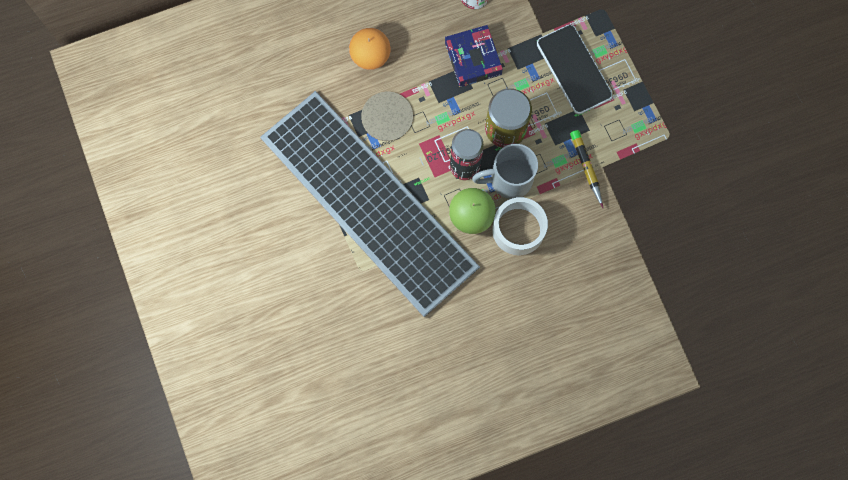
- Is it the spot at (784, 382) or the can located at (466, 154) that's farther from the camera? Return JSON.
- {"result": "spot at (784, 382)"}
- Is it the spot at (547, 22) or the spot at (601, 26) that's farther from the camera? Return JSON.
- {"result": "spot at (547, 22)"}
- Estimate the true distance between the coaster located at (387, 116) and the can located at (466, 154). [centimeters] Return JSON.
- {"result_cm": 22}
